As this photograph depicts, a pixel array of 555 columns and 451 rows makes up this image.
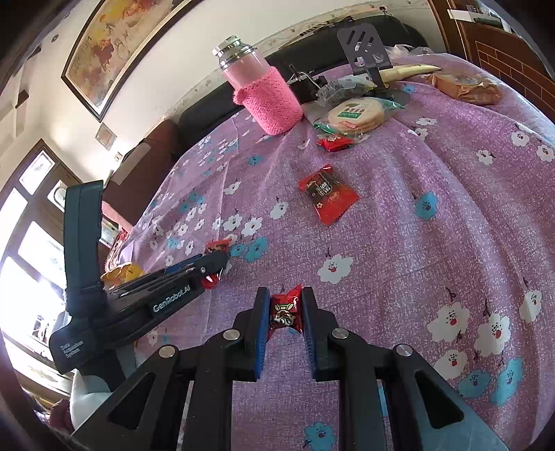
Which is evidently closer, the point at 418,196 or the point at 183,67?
the point at 418,196

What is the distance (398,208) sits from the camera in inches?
5.64

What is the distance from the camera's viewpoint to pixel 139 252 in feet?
1.134

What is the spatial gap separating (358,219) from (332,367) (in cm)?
12.0

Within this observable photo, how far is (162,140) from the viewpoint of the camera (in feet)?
4.614

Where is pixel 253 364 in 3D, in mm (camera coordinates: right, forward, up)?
(-11, 67, -46)

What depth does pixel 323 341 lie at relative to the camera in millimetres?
78

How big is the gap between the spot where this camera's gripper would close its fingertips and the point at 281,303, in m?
0.021

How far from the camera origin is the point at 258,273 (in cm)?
18.4

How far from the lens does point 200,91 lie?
4.344 ft

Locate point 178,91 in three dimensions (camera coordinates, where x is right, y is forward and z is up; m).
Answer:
(-0.889, 1.326, 1.243)

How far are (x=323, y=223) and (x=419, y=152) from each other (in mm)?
114

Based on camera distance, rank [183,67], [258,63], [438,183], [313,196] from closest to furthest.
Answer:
[438,183]
[313,196]
[258,63]
[183,67]

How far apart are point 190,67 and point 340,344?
1.912 meters

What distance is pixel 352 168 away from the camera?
0.618 feet

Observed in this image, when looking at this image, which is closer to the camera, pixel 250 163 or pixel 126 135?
pixel 250 163

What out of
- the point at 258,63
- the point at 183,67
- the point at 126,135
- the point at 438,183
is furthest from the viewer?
the point at 126,135

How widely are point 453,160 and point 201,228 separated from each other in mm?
303

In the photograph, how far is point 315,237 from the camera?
6.86 inches

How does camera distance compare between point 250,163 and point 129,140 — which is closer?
point 250,163

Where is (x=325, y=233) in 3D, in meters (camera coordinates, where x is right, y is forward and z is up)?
(0.034, 0.172, 0.004)

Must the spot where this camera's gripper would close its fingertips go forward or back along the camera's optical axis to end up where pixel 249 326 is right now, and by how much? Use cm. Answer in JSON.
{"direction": "back", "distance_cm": 4.2}

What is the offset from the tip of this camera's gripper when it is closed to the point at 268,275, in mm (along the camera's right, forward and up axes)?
(-13, 49, 5)

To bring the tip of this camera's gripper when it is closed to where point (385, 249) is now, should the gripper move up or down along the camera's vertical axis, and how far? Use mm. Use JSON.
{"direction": "up", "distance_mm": 29}

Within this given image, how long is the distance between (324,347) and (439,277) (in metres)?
0.087

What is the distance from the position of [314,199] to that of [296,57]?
131.8 centimetres

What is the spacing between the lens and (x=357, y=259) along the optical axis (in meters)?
0.143
